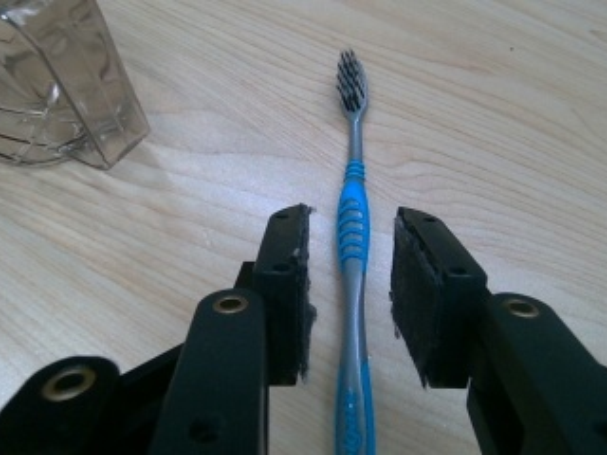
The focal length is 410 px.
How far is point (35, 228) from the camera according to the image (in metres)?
0.166

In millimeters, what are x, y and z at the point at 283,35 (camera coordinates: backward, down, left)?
(-212, -99, 10)

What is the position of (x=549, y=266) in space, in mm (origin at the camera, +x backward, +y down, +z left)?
(-167, 16, -102)

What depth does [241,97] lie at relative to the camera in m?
0.195

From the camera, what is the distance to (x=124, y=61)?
0.201 meters

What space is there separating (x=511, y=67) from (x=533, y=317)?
188 mm

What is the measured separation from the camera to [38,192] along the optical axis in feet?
0.564

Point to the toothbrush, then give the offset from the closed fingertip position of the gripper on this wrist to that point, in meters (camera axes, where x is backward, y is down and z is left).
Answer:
[353,237], offset (-0.044, -0.002, -0.006)

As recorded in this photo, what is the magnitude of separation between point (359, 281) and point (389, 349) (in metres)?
0.028

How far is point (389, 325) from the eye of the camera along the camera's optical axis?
155 millimetres

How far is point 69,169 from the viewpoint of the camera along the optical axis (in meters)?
0.177

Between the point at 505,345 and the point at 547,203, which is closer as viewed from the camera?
the point at 505,345

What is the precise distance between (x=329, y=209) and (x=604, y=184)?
12.9cm

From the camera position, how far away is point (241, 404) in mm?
52

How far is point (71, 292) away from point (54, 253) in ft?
0.060

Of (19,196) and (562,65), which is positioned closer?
(19,196)

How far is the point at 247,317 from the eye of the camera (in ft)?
0.228
